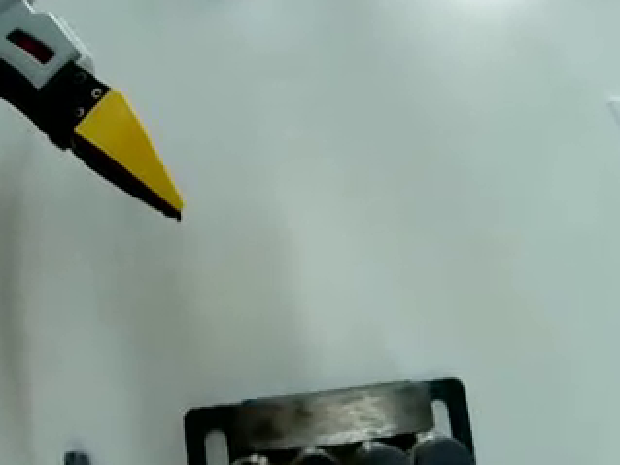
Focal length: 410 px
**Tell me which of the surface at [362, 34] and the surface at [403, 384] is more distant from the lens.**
The surface at [362, 34]

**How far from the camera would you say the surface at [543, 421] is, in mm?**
175 mm

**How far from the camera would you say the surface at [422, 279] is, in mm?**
211 mm

